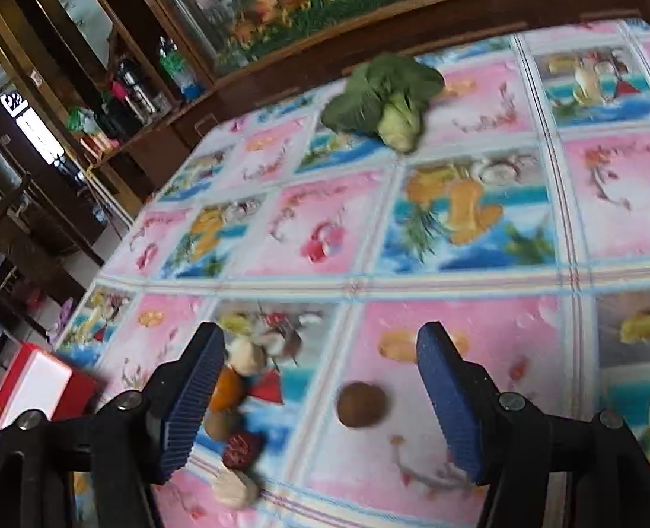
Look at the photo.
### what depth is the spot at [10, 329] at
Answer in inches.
109.4

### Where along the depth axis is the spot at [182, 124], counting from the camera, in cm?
141.4

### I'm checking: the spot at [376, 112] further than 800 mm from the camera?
No.

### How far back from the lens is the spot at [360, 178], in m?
0.344

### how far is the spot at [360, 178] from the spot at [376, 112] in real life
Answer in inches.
2.6

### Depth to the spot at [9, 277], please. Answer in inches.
106.0

